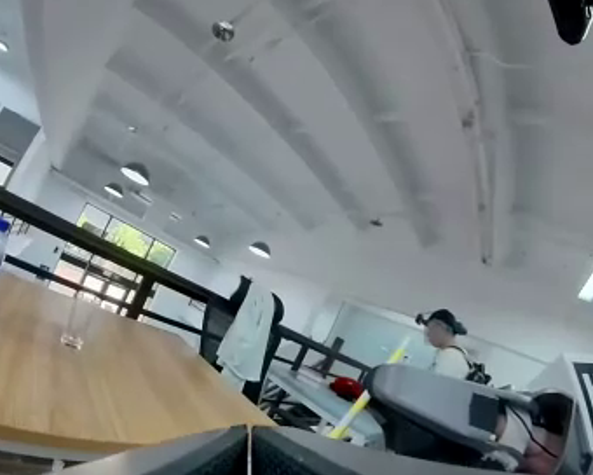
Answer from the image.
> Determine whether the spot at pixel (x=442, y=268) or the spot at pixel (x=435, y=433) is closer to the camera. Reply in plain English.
The spot at pixel (x=435, y=433), it seems.
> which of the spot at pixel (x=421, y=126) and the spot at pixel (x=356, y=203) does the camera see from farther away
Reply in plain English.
Probably the spot at pixel (x=356, y=203).
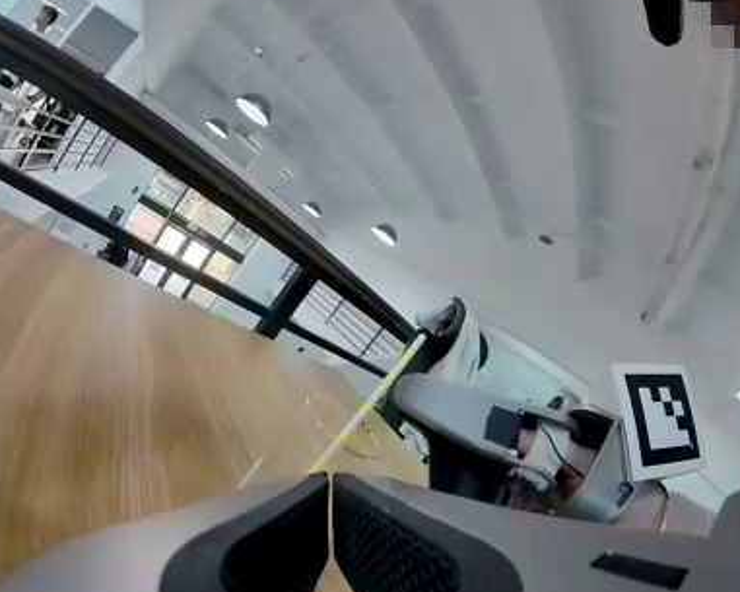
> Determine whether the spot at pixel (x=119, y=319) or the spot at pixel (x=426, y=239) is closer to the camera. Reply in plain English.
The spot at pixel (x=119, y=319), it seems.
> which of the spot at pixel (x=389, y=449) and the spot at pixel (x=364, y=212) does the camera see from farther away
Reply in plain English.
Probably the spot at pixel (x=364, y=212).
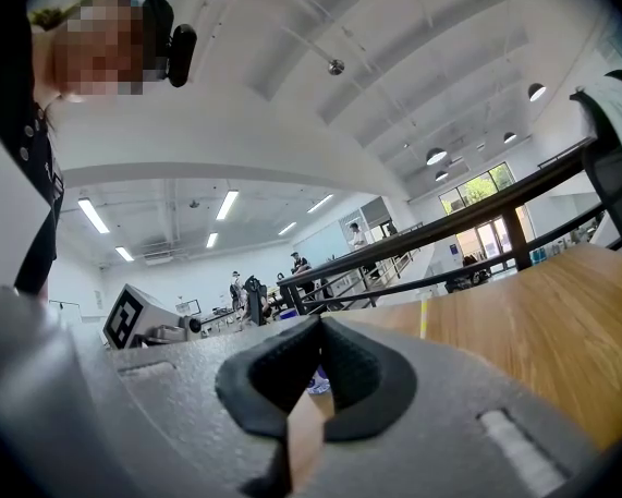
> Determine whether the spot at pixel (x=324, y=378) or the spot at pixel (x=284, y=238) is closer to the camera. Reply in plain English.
The spot at pixel (x=324, y=378), it seems.
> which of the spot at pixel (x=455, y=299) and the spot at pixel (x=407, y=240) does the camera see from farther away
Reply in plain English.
Probably the spot at pixel (x=407, y=240).
